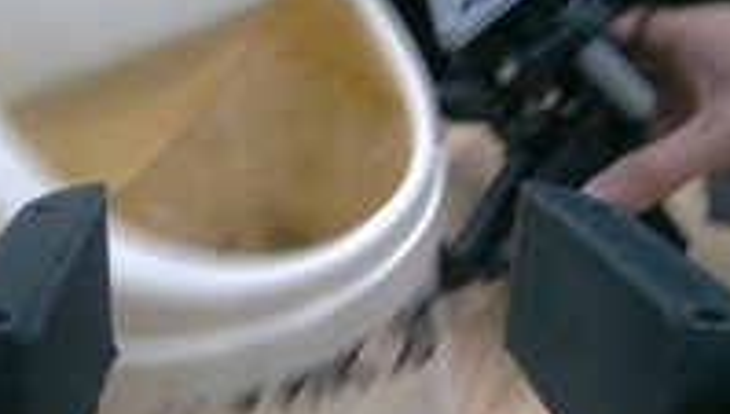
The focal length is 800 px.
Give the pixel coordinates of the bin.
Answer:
[152,126]

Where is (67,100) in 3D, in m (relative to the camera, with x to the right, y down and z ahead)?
(-0.053, -0.019, 0.136)

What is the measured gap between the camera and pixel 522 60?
0.297 meters

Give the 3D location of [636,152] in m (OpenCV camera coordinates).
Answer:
(0.096, -0.020, 0.308)

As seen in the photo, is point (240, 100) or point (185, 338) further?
point (240, 100)

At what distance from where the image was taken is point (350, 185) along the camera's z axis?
234 mm

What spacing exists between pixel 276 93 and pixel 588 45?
0.124m

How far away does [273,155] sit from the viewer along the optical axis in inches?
9.61

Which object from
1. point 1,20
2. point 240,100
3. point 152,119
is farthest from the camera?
point 240,100

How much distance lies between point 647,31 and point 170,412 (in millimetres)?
250

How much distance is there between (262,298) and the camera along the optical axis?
140 millimetres

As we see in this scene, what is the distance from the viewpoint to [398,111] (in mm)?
203

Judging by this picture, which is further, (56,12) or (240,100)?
(240,100)

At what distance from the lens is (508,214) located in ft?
1.021

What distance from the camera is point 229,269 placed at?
139 millimetres

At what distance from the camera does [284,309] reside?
143mm

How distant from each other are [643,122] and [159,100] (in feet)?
0.668

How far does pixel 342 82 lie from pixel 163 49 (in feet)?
0.311
